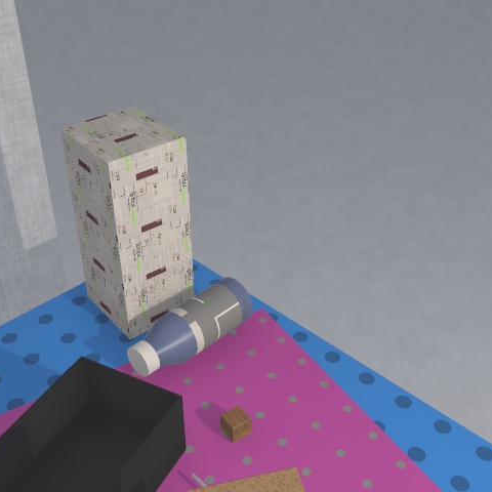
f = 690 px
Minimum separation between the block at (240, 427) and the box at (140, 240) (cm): 14.4 cm
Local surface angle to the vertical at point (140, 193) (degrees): 0°
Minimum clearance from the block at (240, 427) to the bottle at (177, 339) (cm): 7.3 cm
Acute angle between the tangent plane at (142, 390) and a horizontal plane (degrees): 90°
